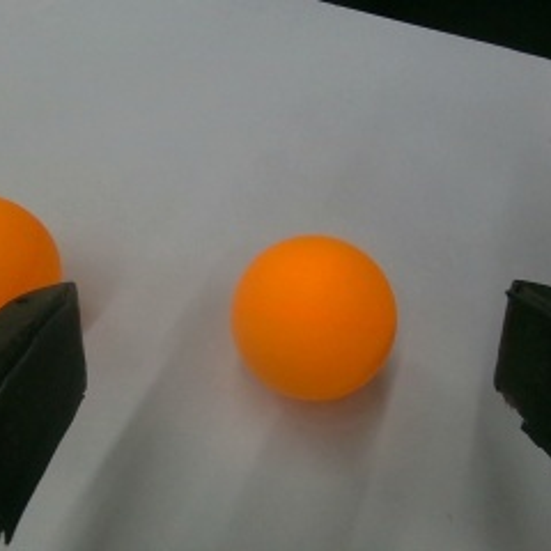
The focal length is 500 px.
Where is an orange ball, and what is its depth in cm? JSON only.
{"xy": [315, 313], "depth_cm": 10.6}
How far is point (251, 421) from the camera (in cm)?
12.7
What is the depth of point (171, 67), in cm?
24.2
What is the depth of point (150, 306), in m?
0.148
